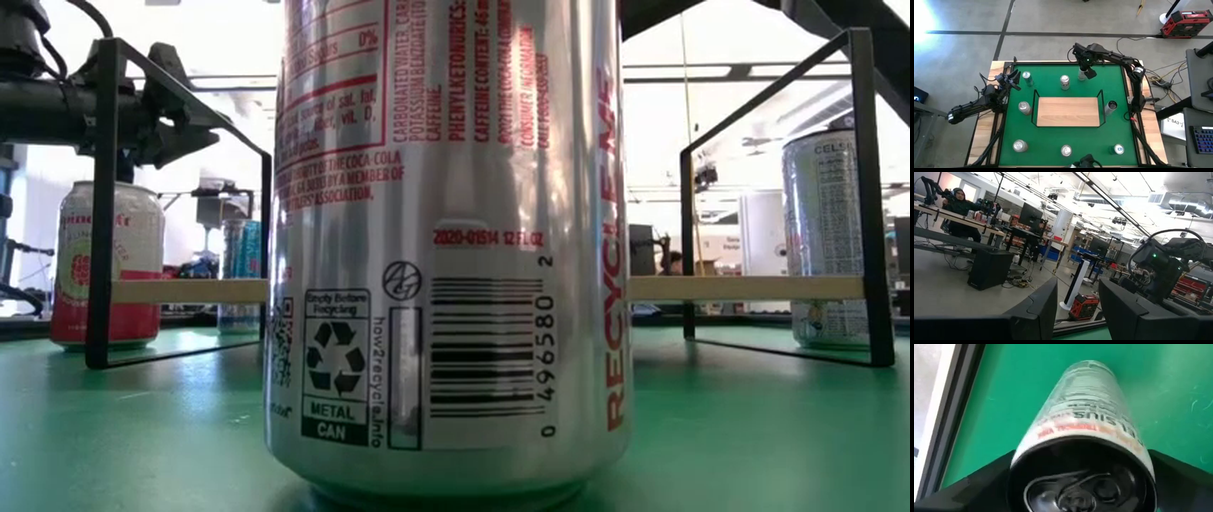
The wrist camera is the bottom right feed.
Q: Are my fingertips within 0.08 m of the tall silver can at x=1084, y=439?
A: yep
